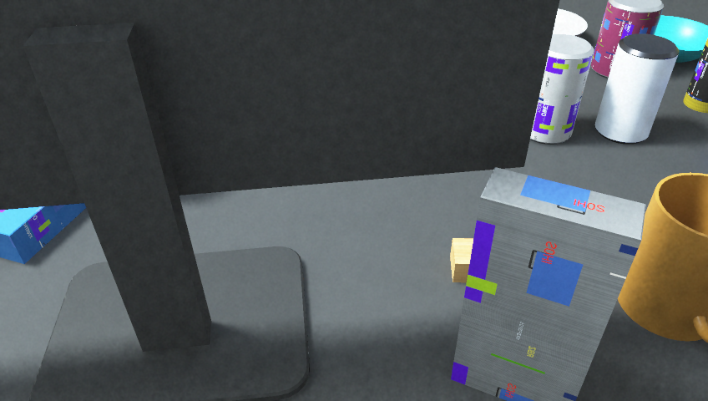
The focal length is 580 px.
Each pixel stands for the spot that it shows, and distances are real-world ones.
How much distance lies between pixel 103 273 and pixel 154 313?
0.129m

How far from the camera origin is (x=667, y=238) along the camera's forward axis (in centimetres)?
45.6

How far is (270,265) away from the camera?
1.837 feet

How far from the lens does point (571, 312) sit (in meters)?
0.372

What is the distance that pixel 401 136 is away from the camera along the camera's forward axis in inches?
16.20

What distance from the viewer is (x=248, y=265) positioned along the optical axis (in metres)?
0.560

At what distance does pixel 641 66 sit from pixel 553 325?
1.373ft

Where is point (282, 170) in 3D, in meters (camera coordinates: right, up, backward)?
(-0.052, 0.022, -0.417)

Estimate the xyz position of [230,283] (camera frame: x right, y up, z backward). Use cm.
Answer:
(-11.5, -7.8, -54.2)

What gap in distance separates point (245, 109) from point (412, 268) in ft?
0.850

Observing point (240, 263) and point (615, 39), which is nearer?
point (240, 263)

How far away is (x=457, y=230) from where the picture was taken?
611 millimetres

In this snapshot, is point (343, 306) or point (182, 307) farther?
point (343, 306)

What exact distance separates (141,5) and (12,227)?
340 millimetres

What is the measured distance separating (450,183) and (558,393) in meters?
0.301

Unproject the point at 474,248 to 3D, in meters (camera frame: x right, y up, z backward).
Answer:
(0.079, -0.031, -0.376)

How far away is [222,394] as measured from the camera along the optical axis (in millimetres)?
451

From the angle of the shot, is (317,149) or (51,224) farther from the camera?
(51,224)

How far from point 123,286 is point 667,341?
17.76 inches

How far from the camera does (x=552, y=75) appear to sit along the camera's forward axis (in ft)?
2.219

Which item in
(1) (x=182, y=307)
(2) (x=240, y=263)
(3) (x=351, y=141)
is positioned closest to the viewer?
(3) (x=351, y=141)

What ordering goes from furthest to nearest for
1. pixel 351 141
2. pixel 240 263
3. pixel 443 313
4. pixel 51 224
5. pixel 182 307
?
pixel 51 224, pixel 240 263, pixel 443 313, pixel 182 307, pixel 351 141

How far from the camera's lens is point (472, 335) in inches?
16.79
